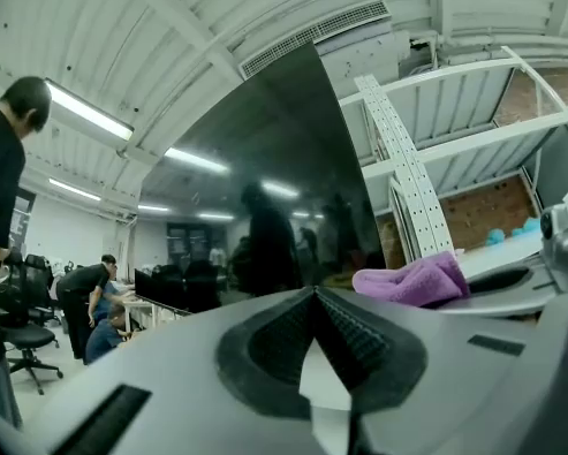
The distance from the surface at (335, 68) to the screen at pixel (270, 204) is 143.8 centimetres.
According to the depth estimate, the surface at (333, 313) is 9.0 centimetres from the camera.
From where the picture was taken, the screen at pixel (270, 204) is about 36.4 centimetres away.
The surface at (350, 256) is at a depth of 26.9 centimetres.
